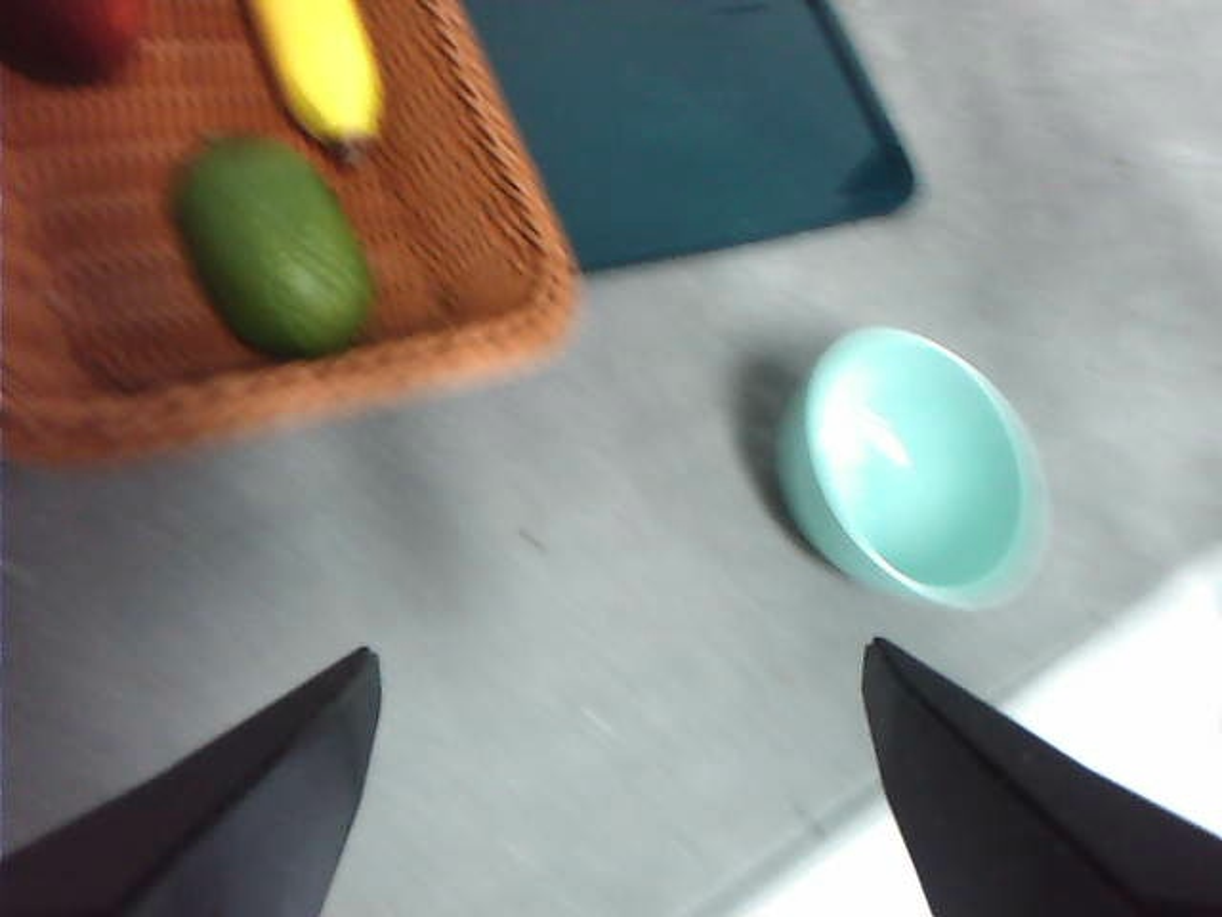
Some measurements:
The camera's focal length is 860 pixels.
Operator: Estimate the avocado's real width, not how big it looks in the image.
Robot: roughly 2.0 inches
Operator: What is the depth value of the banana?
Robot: 12.9 inches.
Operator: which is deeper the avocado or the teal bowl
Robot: It's the teal bowl.
